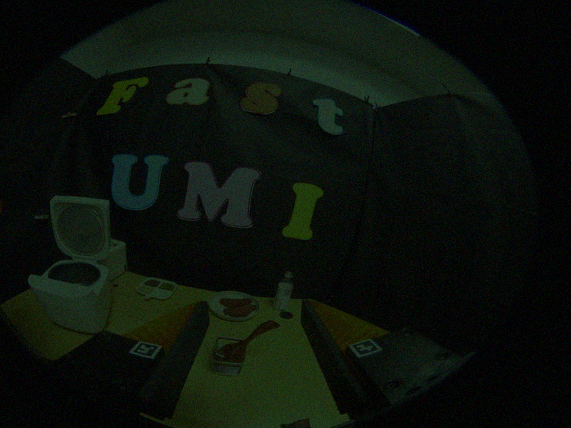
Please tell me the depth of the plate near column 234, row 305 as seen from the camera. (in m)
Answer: About 0.625 m.
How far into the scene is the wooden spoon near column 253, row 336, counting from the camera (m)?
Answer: Its depth is about 0.353 m.
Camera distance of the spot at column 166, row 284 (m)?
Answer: Close to 0.643 m.
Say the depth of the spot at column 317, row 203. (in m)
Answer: Looks like 0.930 m.
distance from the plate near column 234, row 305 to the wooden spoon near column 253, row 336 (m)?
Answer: About 0.307 m apart.
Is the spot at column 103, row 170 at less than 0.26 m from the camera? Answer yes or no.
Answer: no
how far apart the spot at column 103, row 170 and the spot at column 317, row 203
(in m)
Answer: Looks like 1.107 m.
